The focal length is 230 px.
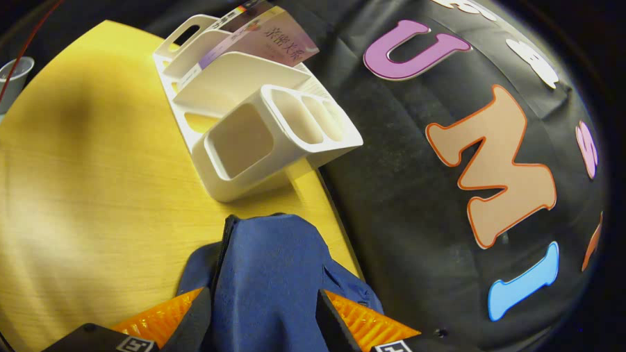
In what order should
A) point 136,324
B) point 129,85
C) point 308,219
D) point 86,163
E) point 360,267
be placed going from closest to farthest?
point 136,324 → point 86,163 → point 129,85 → point 308,219 → point 360,267

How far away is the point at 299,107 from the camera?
11.42 inches

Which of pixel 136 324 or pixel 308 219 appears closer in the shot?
pixel 136 324

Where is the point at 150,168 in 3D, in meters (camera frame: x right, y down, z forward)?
(-0.174, -0.015, 0.194)

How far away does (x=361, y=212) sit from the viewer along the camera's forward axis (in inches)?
24.51

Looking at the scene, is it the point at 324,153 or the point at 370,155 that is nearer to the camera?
the point at 324,153

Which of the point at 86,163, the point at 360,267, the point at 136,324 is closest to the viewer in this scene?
the point at 136,324

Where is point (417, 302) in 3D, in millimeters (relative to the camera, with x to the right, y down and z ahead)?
(322, 386, 486)

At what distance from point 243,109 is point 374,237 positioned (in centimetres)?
52.2

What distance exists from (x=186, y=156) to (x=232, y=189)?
0.082 metres

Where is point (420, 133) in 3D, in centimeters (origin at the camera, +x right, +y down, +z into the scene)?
(28.8, -13.1, 52.9)

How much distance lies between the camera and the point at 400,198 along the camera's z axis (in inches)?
21.98

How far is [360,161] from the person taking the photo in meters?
0.630

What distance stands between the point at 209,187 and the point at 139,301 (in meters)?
0.173

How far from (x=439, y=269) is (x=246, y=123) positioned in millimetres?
588

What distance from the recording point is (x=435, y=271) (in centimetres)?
47.8

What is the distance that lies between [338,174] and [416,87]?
37.9cm

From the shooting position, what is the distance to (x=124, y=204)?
0.146 metres

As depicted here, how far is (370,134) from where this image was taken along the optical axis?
23.96 inches

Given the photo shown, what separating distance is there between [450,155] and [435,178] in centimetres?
7.9

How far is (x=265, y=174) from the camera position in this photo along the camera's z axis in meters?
0.241

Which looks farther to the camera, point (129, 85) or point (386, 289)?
point (386, 289)

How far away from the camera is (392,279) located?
21.40 inches
